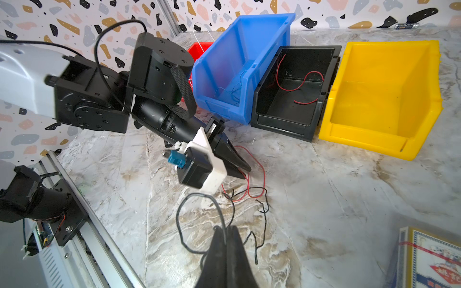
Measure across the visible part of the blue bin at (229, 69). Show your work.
True span ≈ 25.2 cm
Opposite edges: (212, 112), (262, 15)
Apparent span = √((262 − 212)² + (112 − 15)²) = 109 px
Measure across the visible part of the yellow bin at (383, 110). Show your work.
True span ≈ 18.5 cm
Opposite edges: (373, 151), (400, 42)
Apparent span = √((400 − 373)² + (151 − 42)²) = 112 px
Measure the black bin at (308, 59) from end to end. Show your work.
True span ≈ 18.5 cm
Opposite edges: (281, 133), (305, 46)
Apparent span = √((305 − 281)² + (133 − 46)²) = 90 px
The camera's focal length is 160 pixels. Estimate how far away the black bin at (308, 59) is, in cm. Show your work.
Depth = focal length × true span ÷ apparent span = 160 × 18.5 ÷ 90 = 32.9 cm
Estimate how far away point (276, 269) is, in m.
0.230
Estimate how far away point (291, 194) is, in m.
0.274
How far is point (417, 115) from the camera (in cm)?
22.8
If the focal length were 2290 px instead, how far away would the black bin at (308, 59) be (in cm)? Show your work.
Depth = focal length × true span ÷ apparent span = 2290 × 18.5 ÷ 90 = 470.7 cm
